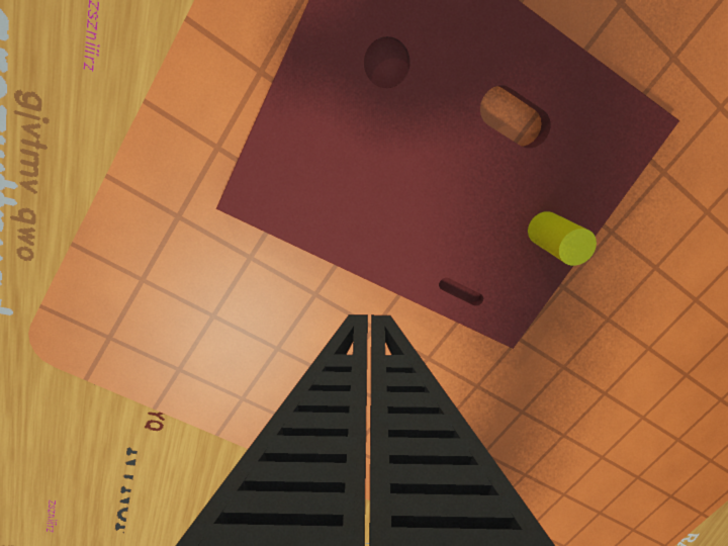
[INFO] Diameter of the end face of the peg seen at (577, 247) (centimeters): 1.6
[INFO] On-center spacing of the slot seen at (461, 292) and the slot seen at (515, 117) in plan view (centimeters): 8.3
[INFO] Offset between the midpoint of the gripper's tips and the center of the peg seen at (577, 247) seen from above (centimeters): 9.6
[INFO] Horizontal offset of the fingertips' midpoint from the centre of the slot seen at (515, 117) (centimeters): 8.8
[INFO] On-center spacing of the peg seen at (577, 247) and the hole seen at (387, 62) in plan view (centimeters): 10.5
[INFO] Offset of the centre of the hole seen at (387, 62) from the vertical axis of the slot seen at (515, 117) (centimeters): 6.1
